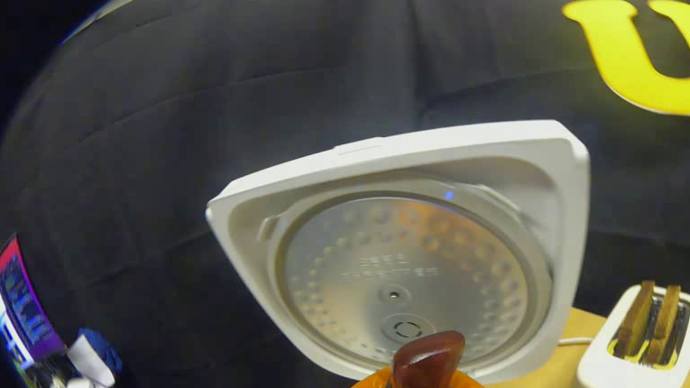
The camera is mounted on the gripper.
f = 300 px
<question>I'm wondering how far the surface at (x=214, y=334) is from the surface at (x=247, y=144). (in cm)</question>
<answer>64.2 centimeters.</answer>
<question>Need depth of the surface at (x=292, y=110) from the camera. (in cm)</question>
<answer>79.8 centimeters.</answer>
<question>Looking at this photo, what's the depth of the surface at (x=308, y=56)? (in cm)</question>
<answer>79.3 centimeters.</answer>
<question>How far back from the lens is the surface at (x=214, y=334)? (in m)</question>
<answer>0.742 meters.</answer>
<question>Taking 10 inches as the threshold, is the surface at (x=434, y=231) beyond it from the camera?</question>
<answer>No.</answer>
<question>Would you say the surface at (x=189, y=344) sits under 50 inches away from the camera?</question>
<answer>Yes.</answer>
